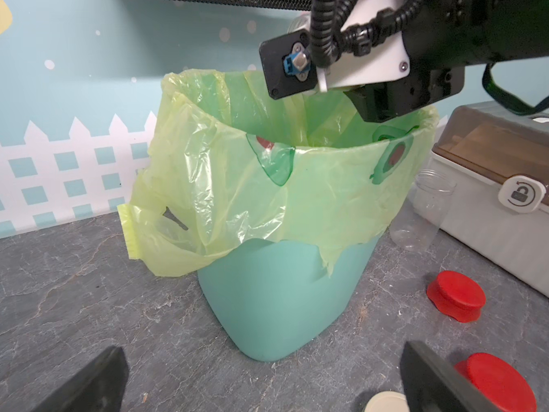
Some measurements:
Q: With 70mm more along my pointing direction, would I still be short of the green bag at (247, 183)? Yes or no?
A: Yes.
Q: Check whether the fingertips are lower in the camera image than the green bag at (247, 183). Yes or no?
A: Yes.
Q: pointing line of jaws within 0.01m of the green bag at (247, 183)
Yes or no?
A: No.
